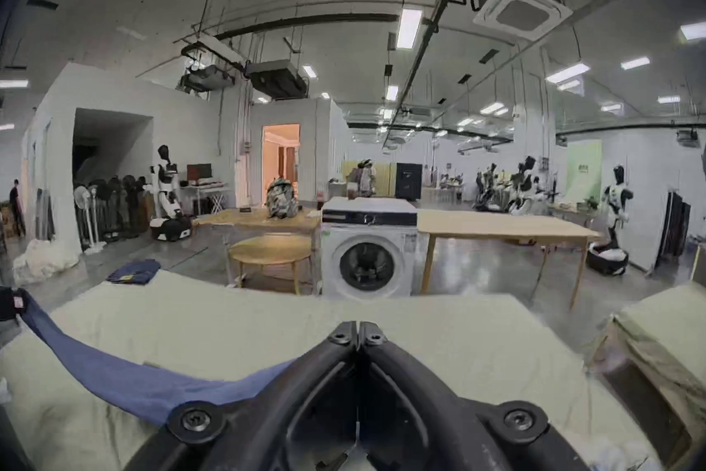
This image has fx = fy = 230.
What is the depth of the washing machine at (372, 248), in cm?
141.6
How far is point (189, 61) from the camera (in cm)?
388.3
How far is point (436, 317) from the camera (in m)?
0.770
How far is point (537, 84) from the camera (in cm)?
447.1
